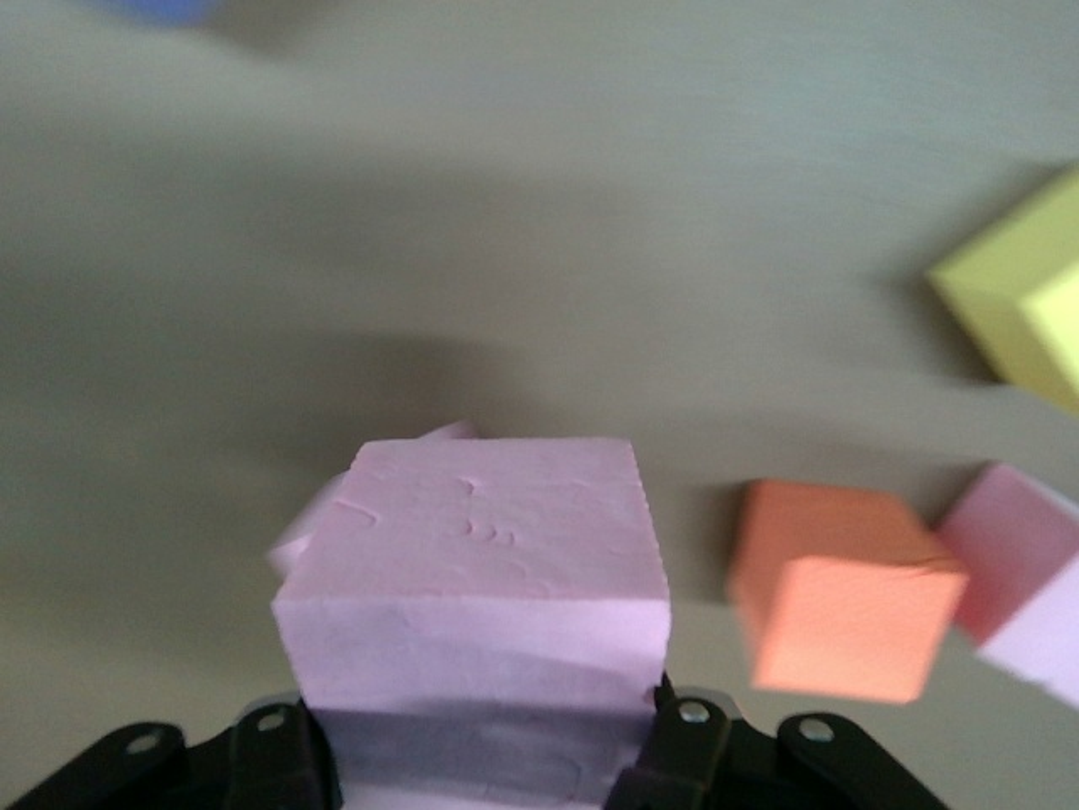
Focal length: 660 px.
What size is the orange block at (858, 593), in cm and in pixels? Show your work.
Actual span ≈ 8.9 cm
Edges: (731, 579), (956, 605)
Apparent span = √((956 - 731)² + (605 - 579)²) = 226 px
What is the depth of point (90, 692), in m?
0.360
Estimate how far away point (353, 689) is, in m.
0.113
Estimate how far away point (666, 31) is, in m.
0.224
